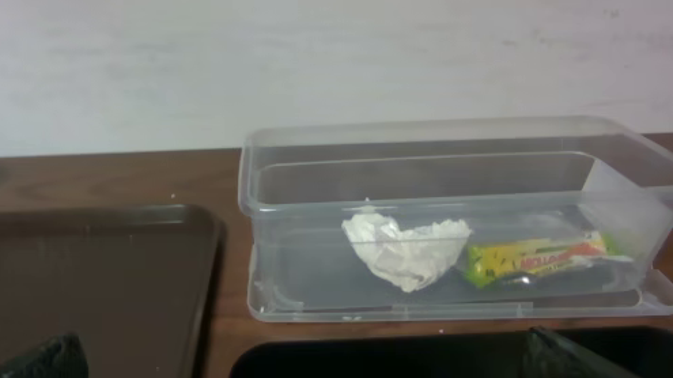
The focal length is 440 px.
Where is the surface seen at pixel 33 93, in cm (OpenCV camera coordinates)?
(-39.9, -12.7, 54.6)

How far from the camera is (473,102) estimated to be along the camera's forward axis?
23.76 inches

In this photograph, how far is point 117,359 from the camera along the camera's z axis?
0.942 ft

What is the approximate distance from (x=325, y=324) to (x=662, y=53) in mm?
563

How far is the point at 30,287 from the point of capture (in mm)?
348

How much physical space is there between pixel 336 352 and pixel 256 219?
9.5cm

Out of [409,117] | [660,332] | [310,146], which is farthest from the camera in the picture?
[409,117]

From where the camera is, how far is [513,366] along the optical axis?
0.274m

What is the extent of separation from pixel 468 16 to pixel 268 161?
33.2cm

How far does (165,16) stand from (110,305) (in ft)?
1.162

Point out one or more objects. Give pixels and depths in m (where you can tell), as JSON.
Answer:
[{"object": "tray", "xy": [38, 291], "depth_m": 0.343}, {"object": "clear tub", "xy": [271, 155]}]

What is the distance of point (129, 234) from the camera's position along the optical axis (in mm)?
419

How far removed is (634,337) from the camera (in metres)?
0.273

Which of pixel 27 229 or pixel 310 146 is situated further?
pixel 27 229

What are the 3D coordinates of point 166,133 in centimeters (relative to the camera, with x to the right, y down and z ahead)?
(-23.3, -7.6, 58.7)

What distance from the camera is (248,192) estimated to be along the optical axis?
28.8cm

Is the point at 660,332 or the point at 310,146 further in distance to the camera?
the point at 310,146

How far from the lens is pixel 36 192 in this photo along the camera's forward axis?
19.43 inches
